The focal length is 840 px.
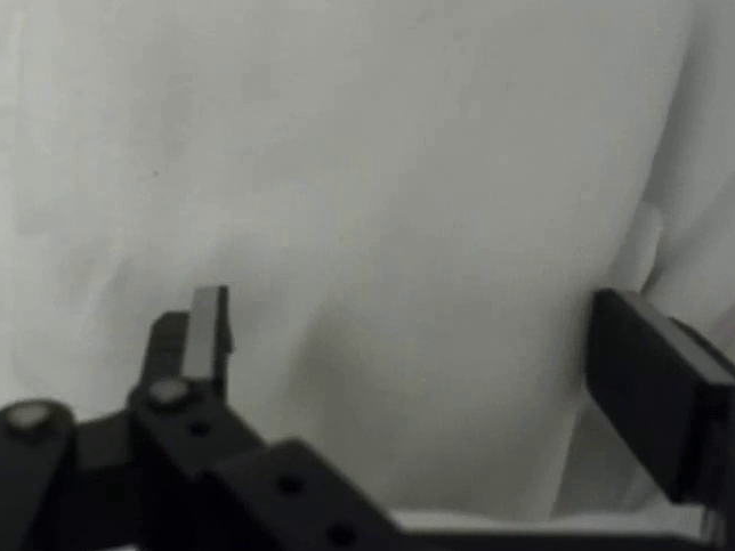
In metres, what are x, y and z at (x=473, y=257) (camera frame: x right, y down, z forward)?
(0.022, -0.004, 0.181)

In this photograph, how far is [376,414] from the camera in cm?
19.3

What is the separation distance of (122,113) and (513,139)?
8.7cm

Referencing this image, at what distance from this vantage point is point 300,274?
0.613 feet

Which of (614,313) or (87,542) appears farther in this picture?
(614,313)

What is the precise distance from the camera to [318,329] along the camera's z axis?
0.620ft

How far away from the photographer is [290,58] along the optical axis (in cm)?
17.5

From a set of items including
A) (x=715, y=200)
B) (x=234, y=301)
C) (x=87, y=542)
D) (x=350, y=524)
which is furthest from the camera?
(x=715, y=200)

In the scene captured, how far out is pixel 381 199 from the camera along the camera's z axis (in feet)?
0.594

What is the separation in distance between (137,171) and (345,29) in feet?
0.193

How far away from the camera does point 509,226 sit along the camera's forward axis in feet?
0.588

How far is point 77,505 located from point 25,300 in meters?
0.122

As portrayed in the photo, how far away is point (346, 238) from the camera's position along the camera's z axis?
0.604ft

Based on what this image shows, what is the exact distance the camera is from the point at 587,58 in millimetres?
169

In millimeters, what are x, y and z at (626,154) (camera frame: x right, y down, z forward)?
(51, -24, 176)

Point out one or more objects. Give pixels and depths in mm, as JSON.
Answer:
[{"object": "white cloth", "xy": [344, 89], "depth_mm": 176}]

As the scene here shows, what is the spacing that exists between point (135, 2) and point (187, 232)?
52 millimetres
